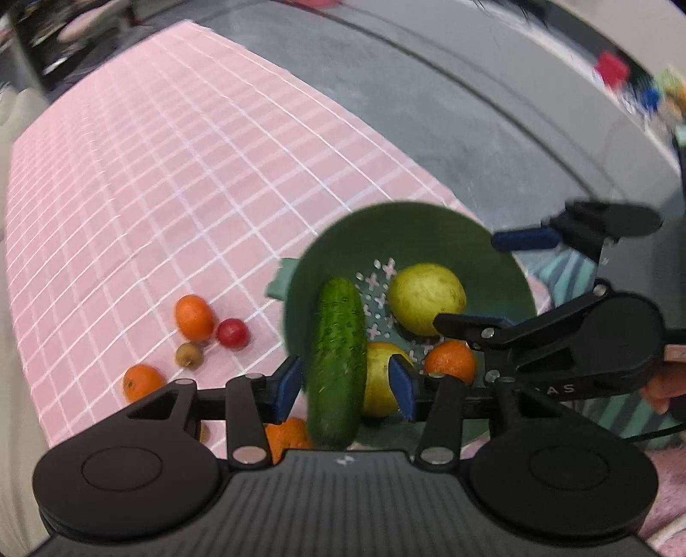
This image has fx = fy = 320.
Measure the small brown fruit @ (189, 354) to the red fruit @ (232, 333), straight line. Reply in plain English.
Somewhere around 4.8 centimeters.

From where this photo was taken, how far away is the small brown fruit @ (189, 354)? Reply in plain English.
The small brown fruit @ (189, 354) sits about 26.7 centimeters away.

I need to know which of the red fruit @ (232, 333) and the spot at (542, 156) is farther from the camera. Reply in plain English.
The farther one is the spot at (542, 156).

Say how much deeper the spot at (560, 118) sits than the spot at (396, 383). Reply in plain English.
Estimated 89.3 centimeters.

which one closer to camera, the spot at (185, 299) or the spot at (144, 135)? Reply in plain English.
The spot at (185, 299) is nearer.

